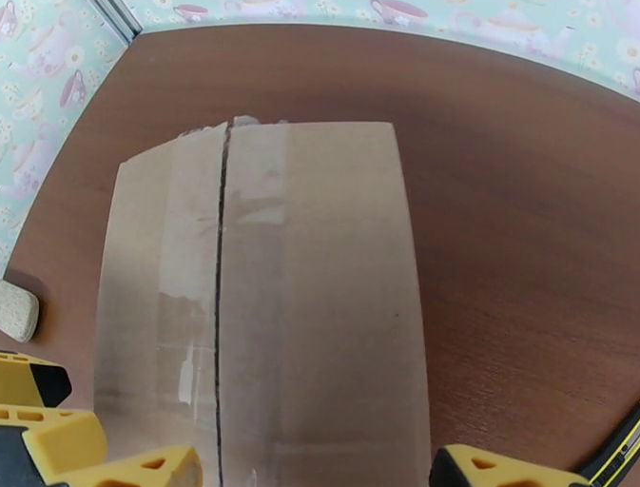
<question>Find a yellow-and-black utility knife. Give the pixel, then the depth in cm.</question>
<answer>(637,427), 19.3 cm</answer>
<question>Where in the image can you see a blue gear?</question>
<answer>This photo doesn't show any blue gear.</answer>
